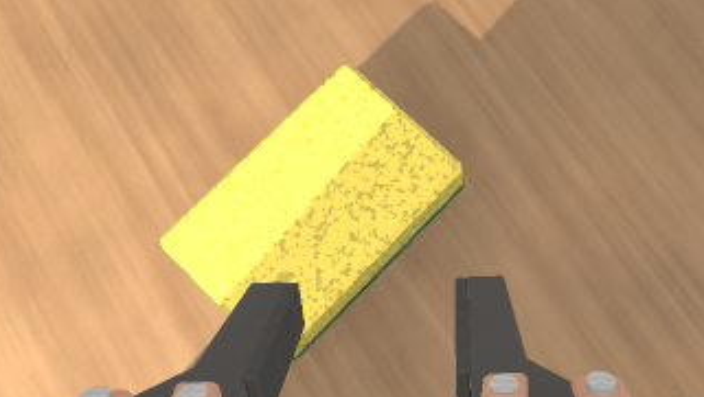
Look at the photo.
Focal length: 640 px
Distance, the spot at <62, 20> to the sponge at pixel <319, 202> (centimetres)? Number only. 14.6
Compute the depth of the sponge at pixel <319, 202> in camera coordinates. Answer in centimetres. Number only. 22.2
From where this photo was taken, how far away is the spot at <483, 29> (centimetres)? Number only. 25.4
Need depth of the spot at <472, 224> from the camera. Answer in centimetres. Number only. 23.5
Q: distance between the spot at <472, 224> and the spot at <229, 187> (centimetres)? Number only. 8.7
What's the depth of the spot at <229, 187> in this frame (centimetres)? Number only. 22.9
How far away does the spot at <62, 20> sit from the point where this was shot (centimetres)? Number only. 29.0
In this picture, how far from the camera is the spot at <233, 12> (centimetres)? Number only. 27.6
